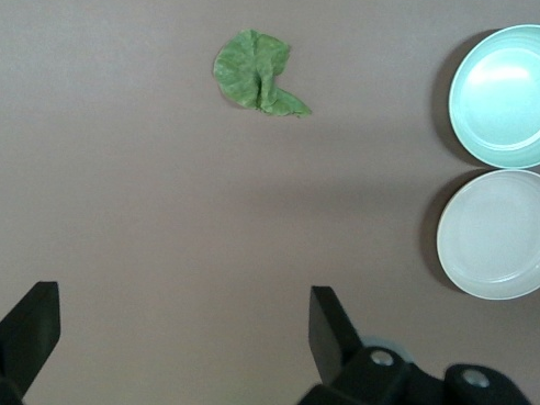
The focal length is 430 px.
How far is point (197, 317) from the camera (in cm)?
65.2
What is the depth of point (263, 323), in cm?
65.4
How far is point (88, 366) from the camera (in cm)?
66.3
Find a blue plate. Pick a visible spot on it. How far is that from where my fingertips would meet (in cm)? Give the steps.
Where the fingertips would meet: pixel (185, 307), depth ≈ 16.4 cm
Blue plate: pixel (505, 91), depth ≈ 59.5 cm
Ahead = object depth - fingertip depth = 59.5 - 16.4 = 43.1 cm
Right of the fingertips ≈ 42.4 cm
Down from the fingertips ≈ -13.9 cm
Straight-line distance = sqrt(ahead^2 + right^2 + down^2) = sqrt(43.1^2 + 42.4^2 + (-13.9)^2) = 62.0 cm
